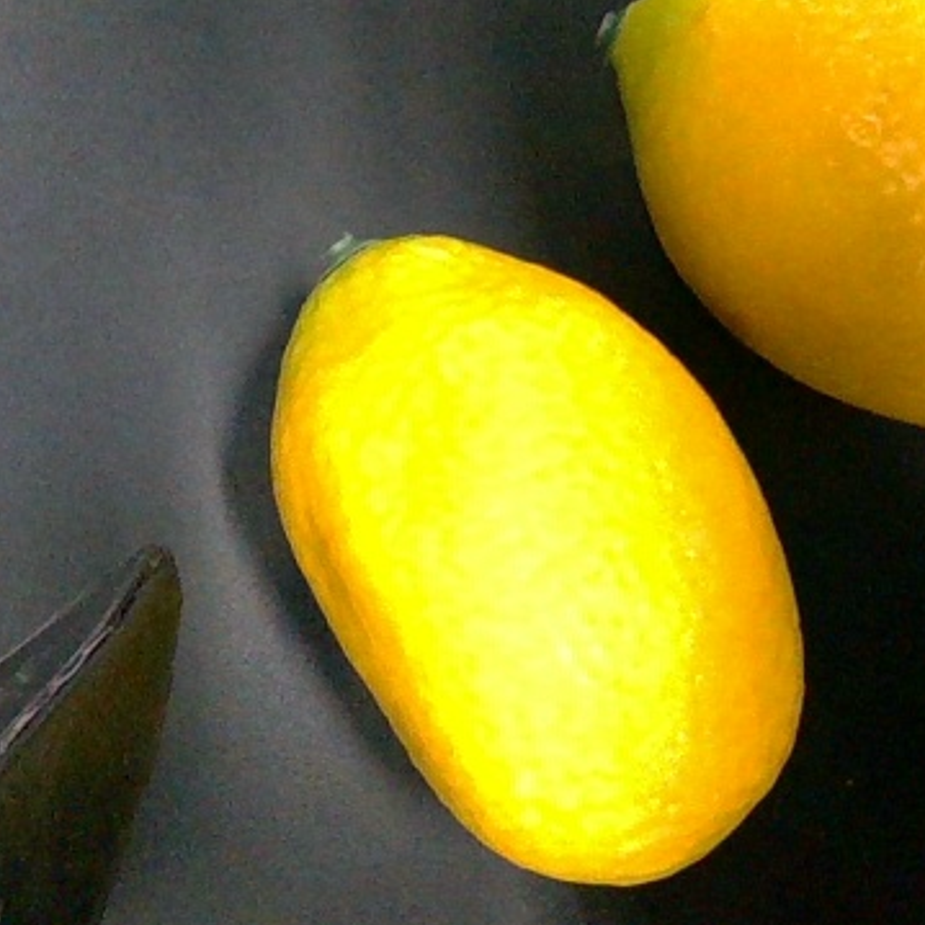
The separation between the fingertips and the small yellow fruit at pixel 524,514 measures one centimetre.
